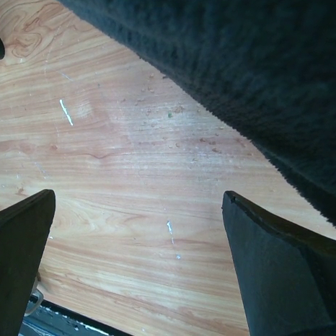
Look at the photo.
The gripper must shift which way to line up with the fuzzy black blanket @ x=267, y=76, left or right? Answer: Right.
